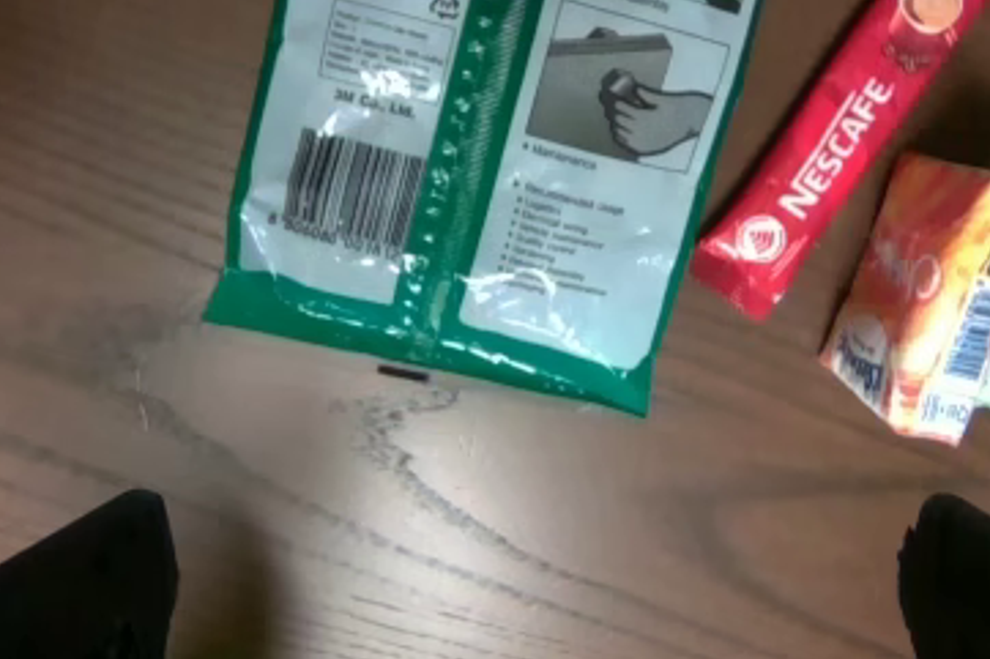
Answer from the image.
The horizontal offset in the image from the tool tip to the orange packet near x=966, y=228 is 11cm right.
From where the picture was taken, the orange packet near x=966, y=228 is about 23cm away.
